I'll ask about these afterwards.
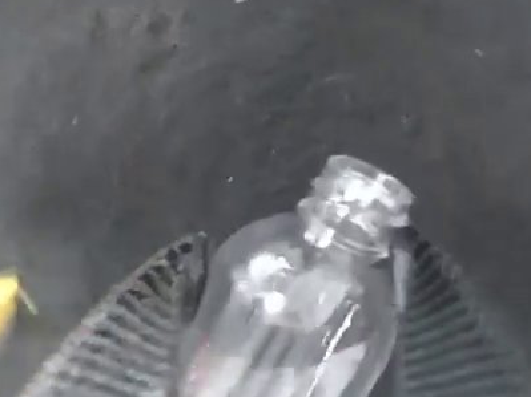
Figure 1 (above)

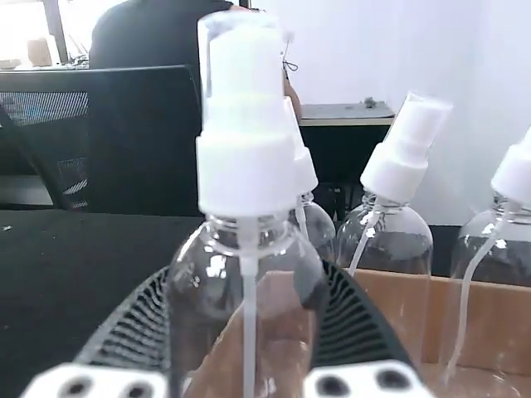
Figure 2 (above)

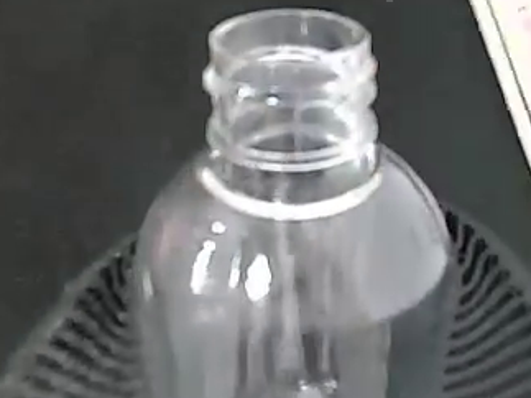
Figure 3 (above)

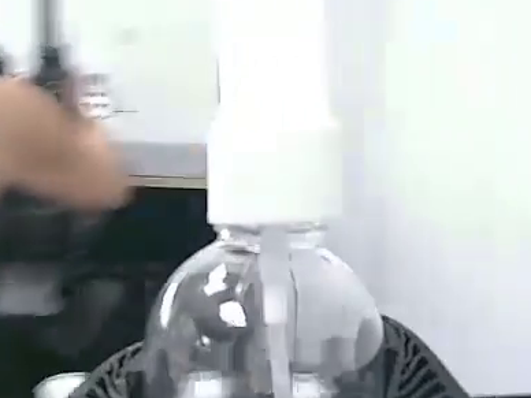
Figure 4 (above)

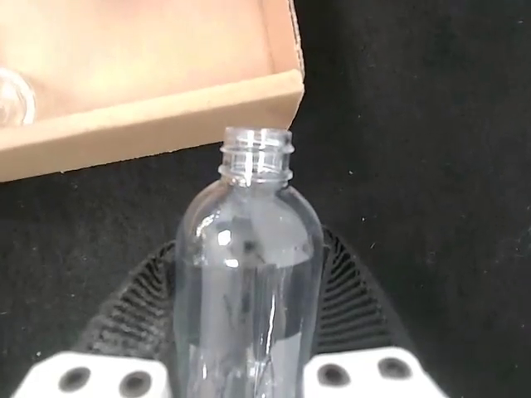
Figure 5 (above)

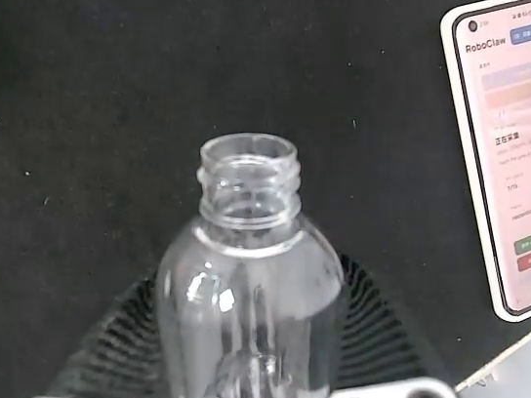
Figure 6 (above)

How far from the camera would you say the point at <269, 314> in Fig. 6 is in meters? 0.100 m
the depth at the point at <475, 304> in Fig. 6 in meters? 0.233 m
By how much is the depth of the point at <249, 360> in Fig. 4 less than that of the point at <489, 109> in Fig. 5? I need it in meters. 0.067 m
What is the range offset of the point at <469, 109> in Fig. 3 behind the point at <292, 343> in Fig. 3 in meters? 0.160 m
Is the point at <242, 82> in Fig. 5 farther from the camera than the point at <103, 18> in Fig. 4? no
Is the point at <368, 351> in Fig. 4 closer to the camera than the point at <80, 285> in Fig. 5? yes
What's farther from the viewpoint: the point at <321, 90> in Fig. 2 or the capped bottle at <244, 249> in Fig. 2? the point at <321, 90> in Fig. 2
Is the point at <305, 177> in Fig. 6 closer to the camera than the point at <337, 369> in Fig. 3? no
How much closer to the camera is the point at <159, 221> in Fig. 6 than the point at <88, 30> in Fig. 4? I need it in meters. 0.959 m
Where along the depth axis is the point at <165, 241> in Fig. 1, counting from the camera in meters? 0.155 m
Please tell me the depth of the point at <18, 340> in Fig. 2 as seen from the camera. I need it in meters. 0.231 m
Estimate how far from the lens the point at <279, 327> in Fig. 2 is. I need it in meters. 0.098 m
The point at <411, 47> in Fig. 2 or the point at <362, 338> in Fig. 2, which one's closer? the point at <362, 338> in Fig. 2
